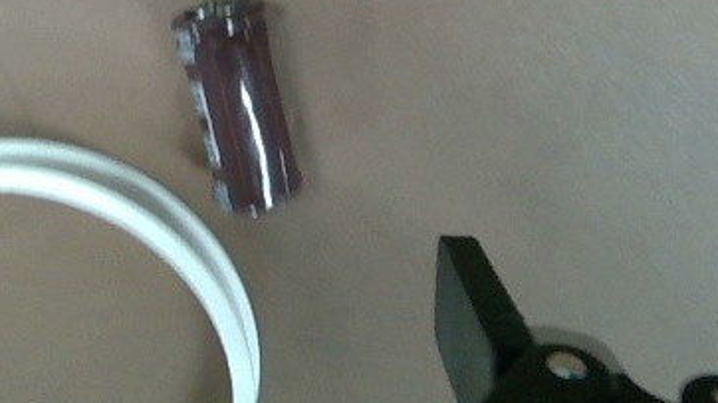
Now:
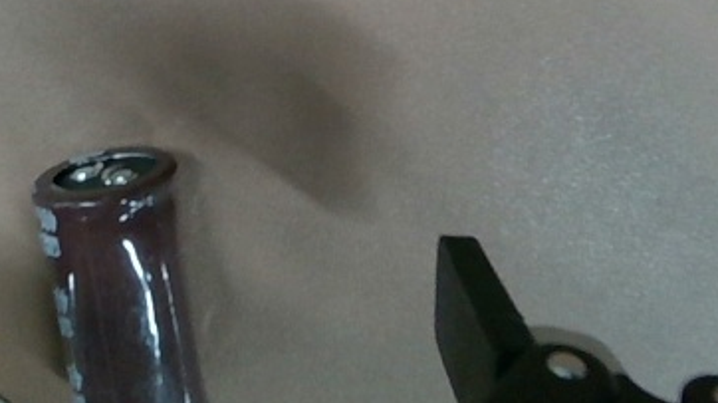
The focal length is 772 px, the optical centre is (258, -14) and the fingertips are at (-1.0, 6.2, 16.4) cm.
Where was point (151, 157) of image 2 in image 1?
out of view
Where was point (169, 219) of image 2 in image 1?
[262, 37]
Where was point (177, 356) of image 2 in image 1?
[274, 132]
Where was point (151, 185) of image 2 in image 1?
[249, 14]
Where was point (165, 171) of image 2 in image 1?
[257, 6]
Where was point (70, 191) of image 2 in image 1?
[196, 19]
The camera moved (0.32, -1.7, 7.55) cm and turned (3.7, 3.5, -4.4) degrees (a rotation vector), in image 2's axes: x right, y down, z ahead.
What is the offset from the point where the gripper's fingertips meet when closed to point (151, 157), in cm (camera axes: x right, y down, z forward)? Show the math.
Same point in image 1: out of view, so can't triangulate
Estimated depth ≈ 16.5 cm
Right of the camera = (x - centre x) * depth / focal length = (151 - 258) * 16.5 / 772 = -2.3 cm
Down from the camera = (y - centre y) * depth / focal length = (157 - (-14)) * 16.5 / 772 = 3.7 cm
From the fingertips = (right, down, depth) - fingertips = (-2.3, 3.7, 16.5) - (-1.0, 6.2, 16.4) = (-1.3, -2.5, 0.1) cm
Between the fingers? no
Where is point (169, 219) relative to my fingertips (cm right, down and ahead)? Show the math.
Same point in image 1: (262, 37)
Lens distortion: small
Without the rotation = (262, 37) rotated by (-3.7, -3.5, 4.4) degrees = (209, 86)
Shift in y = 86 - 219 = -133 px
Pixels from centre = 86 - (-14) = 100 px
Depth = (focal length * move down - pixels from centre * move ahead) / shift = (772 * (-1.7) - 100 * 7.55) / (-133) = (-1312.4 - 755) / (-133) = -2067.4 / (-133) = 15.5 cm
Right of the camera = (x - centre x) * depth / focal length = (169 - 258) * 15.5 / 772 = -1.8 cm
Down from the camera = (y - centre y) * depth / focal length = (219 - (-14)) * 15.5 / 772 = 4.7 cm
From the fingertips = (right, down, depth) - fingertips = (-1.8, 4.7, 15.5) - (-1.0, 6.2, 16.4) = (-0.8, -1.5, -0.9) cm
Between the fingers? maybe
